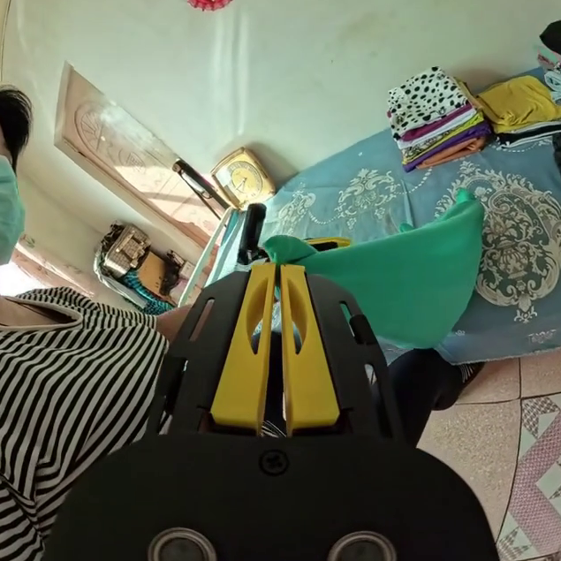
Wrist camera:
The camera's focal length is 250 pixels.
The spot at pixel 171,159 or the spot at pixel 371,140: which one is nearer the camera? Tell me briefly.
The nearer one is the spot at pixel 371,140.
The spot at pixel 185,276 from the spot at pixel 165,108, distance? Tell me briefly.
I'd say 1.79 metres.
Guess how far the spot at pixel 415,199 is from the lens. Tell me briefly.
0.69 metres from the camera.
